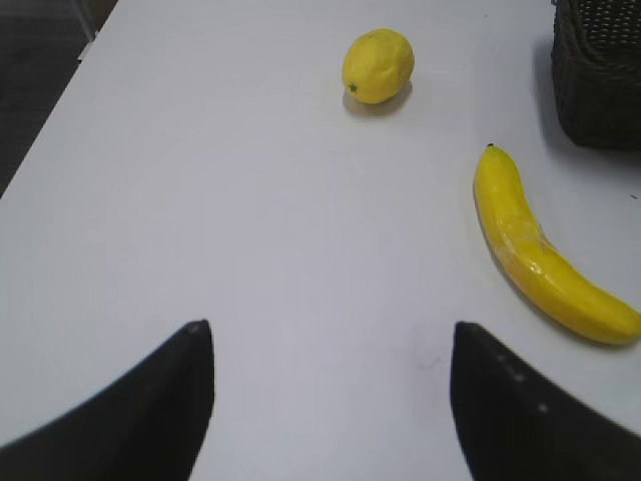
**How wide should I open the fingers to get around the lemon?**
~73 mm

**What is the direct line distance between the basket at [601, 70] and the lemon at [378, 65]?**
~182 mm

